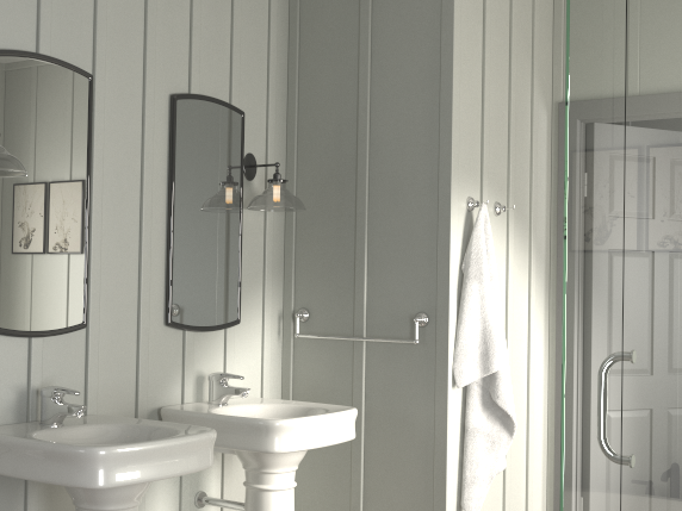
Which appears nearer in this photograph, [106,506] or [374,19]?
[106,506]

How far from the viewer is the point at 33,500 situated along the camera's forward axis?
321 cm

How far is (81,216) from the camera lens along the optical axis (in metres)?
3.38

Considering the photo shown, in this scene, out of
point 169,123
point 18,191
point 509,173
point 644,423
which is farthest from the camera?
point 509,173

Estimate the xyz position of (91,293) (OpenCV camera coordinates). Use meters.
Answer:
(-0.82, 0.13, 3.42)

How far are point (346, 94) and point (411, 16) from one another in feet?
1.33

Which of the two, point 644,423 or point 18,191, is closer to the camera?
point 644,423

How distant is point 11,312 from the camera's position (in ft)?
10.3

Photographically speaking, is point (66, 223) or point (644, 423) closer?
point (644, 423)

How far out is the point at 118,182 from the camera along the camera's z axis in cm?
355

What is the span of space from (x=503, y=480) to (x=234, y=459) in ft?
3.74

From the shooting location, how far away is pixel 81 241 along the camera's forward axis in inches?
133

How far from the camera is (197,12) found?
3.88 metres

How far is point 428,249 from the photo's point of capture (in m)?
4.03

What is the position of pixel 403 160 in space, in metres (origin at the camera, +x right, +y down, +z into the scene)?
(0.24, -0.37, 4.10)

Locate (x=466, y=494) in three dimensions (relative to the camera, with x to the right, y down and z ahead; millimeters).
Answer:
(474, 907, 4013)

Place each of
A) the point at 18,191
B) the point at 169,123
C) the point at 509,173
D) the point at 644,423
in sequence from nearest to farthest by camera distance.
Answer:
the point at 644,423
the point at 18,191
the point at 169,123
the point at 509,173

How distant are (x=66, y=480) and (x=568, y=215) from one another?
1.62 metres

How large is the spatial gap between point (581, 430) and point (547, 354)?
3.10 metres

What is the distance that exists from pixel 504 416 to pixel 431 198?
0.89 metres

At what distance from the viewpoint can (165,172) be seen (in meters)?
3.75

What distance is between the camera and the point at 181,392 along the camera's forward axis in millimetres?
3822

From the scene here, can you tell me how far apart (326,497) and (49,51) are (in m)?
2.06
